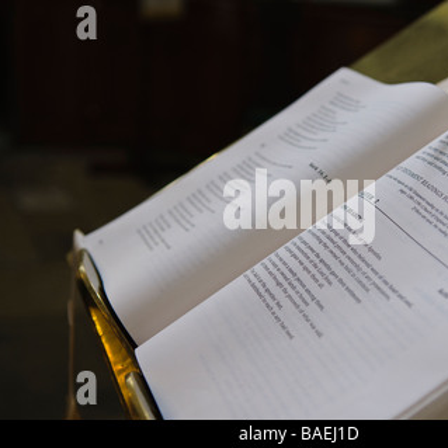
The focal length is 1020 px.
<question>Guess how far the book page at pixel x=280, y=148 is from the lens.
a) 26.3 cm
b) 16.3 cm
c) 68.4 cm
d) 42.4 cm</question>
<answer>c</answer>
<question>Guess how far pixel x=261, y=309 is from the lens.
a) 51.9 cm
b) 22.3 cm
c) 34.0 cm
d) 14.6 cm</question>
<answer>a</answer>
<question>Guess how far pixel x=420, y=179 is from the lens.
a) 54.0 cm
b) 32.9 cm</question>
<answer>a</answer>
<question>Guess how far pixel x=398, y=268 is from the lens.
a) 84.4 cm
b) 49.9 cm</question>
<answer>b</answer>
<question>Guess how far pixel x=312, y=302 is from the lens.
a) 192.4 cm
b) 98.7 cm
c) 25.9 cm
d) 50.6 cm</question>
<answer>d</answer>
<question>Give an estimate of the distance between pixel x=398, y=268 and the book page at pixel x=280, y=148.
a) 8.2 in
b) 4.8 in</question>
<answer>a</answer>
